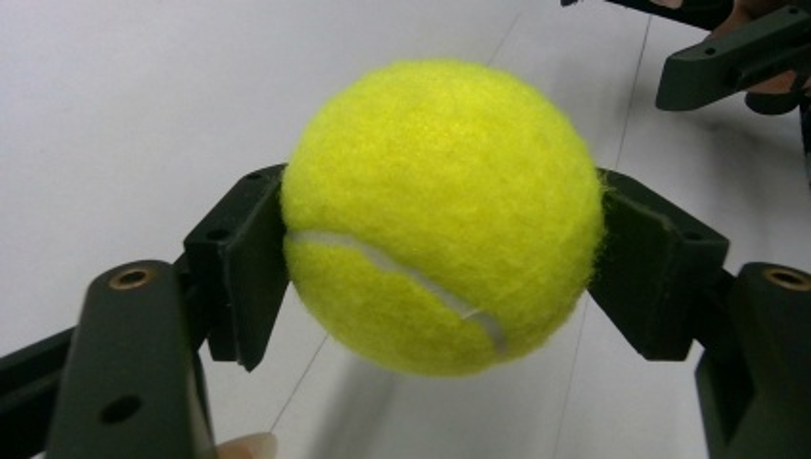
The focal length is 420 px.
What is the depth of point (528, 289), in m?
0.058
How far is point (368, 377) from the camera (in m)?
0.153
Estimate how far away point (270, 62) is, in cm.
24.8
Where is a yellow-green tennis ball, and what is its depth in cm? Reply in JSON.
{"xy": [442, 211], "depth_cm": 5.5}
